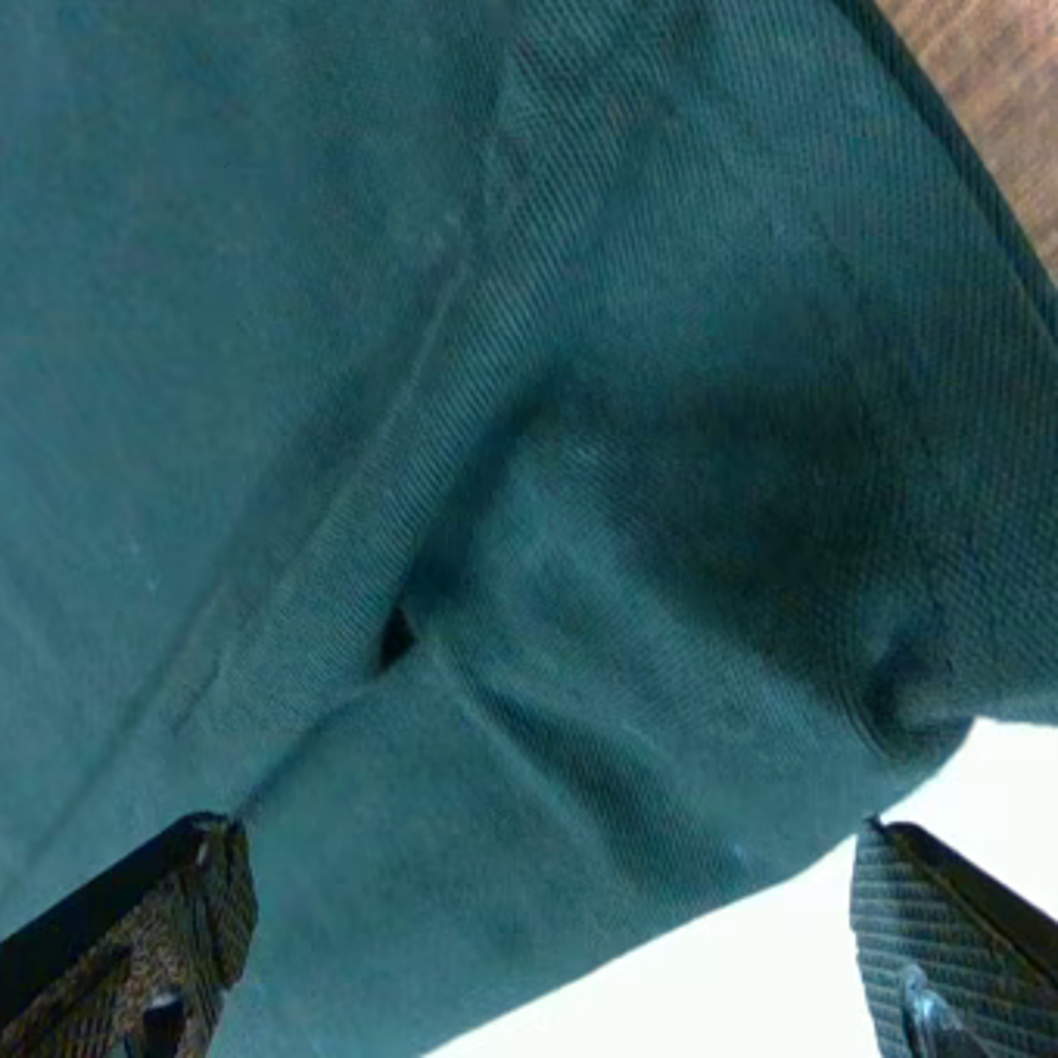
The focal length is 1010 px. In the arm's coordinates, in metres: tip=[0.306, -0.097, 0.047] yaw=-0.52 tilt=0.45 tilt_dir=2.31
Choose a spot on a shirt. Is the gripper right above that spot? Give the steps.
Shirt: pixel (807, 499)
Where the gripper would land: (676, 689)
Gap right in the image ≈ 0.014 m
Gap up in the image ≈ 0.026 m
Image right, in the arm's axes = (cos(yaw), sin(yaw)) = (cos(-0.52), sin(-0.52)) = (0.868, -0.497)
Image up, in the arm's axes = (-sin(yaw), cos(yaw)) = (0.497, 0.868)
Move = gap right × image right + gap up × image up = 0.014 × (0.868, -0.497) + 0.026 × (0.497, 0.868) = (0.025, 0.016) m
New position = tip + move = (0.306, -0.097) + (0.025, 0.016) = (0.331, -0.081) m
Length of the move = √(0.025² + 0.016²) = 0.030 m
Lined up (within 0.02 m)? 0.030 ≥ 0.02, so no
